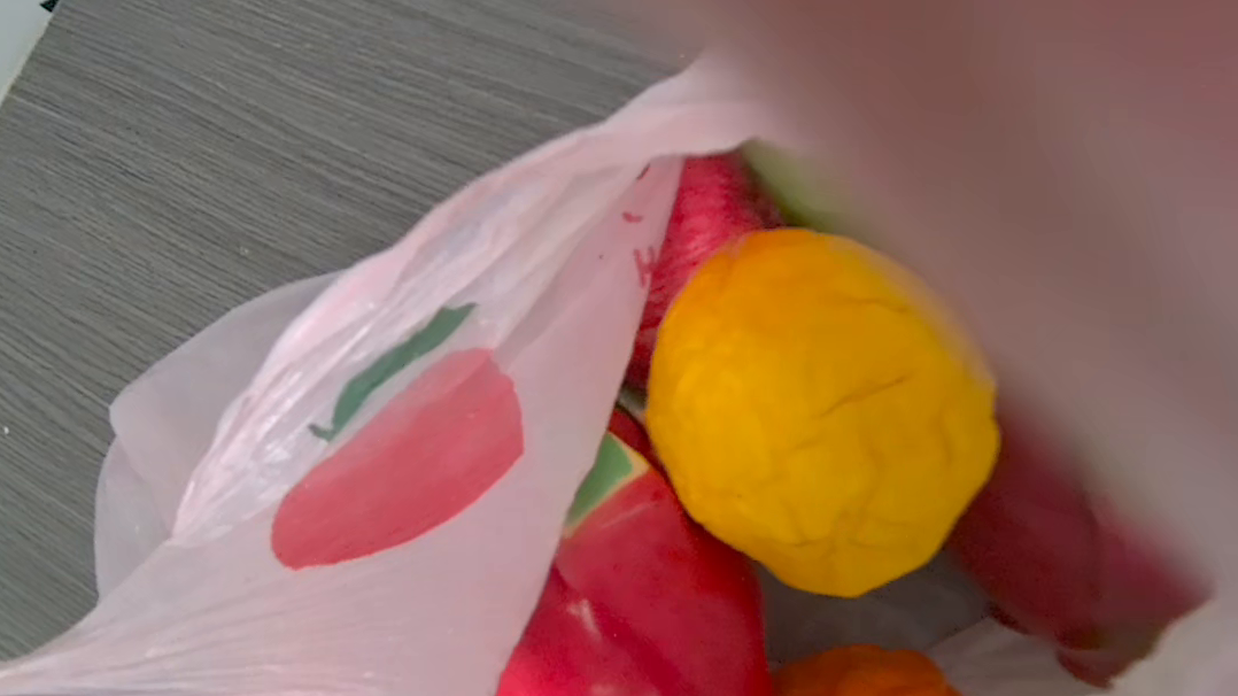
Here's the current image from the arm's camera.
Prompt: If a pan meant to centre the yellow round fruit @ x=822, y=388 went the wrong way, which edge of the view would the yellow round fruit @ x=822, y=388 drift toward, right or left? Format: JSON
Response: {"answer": "right"}

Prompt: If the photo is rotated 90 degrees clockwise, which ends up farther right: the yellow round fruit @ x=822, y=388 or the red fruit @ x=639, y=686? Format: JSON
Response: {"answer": "the yellow round fruit"}

